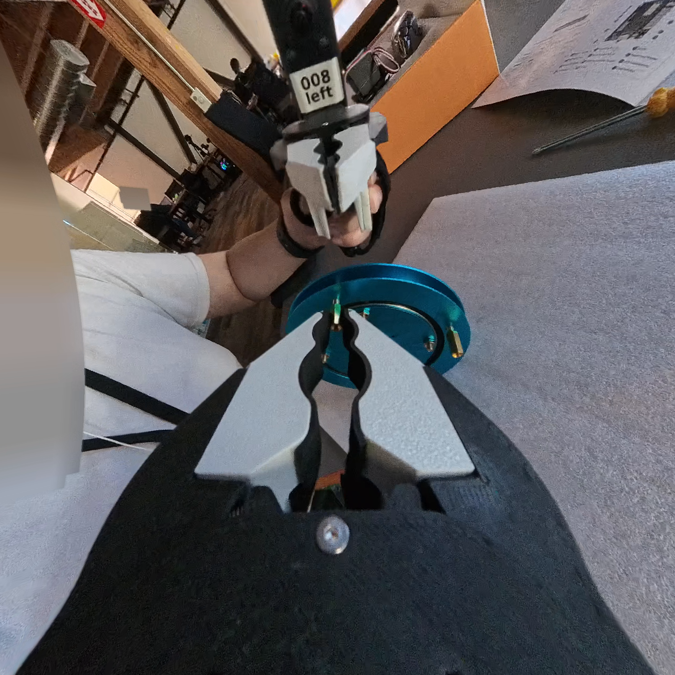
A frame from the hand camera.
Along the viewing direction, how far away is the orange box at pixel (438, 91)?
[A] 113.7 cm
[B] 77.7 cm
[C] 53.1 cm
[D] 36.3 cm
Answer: [D]
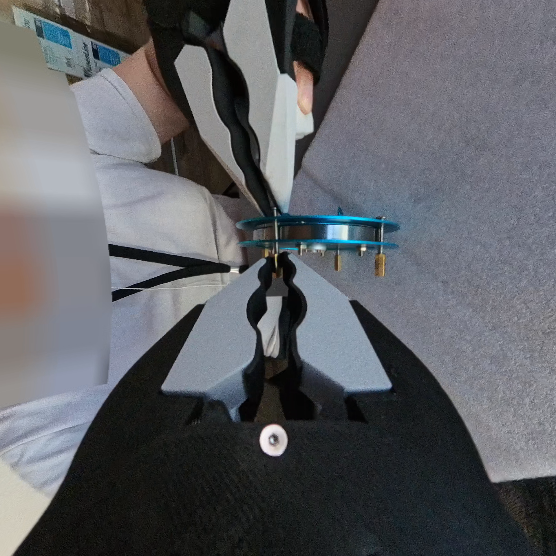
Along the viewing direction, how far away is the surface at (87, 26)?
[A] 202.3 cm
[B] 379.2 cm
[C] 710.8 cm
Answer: [A]
